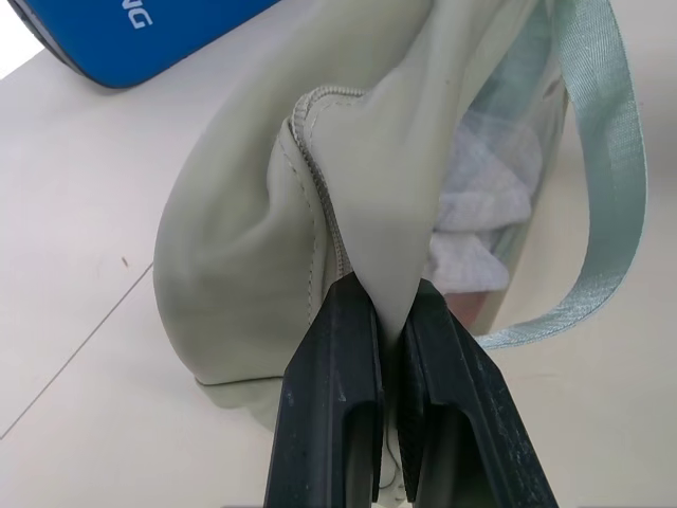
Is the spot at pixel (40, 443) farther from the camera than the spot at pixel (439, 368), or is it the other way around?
The spot at pixel (40, 443) lies farther out.
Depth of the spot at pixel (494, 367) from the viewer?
Its depth is about 6.5 cm.
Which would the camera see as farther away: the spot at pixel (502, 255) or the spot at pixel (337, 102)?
The farther one is the spot at pixel (502, 255).
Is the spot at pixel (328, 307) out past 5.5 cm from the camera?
Yes
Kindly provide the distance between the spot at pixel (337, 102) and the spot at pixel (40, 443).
I'd say 23.9 cm.
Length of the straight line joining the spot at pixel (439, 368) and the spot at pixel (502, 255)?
Estimated: 16.0 cm.
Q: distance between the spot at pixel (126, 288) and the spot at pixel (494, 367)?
Somewhere around 25.3 cm.
